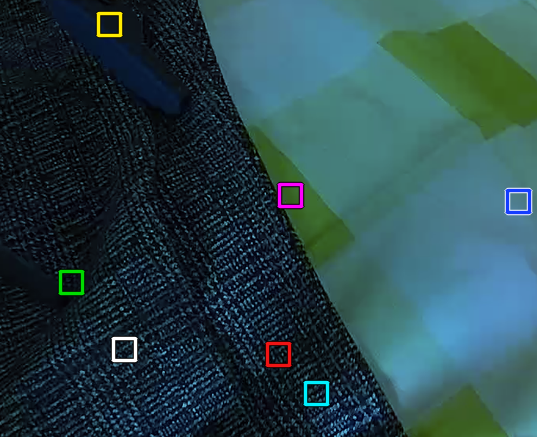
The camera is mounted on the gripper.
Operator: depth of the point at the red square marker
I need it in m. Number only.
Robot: 0.146
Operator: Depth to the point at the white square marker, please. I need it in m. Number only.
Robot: 0.142
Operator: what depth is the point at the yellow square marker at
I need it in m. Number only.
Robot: 0.166
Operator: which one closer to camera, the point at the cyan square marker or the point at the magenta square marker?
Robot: point at the cyan square marker
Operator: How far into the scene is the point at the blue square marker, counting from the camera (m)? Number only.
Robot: 0.169
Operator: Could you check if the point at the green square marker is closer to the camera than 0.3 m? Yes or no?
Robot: Yes
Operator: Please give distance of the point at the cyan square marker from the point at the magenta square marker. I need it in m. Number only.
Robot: 0.059
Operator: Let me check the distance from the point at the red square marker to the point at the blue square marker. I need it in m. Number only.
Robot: 0.088
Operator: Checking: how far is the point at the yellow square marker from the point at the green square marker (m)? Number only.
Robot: 0.078
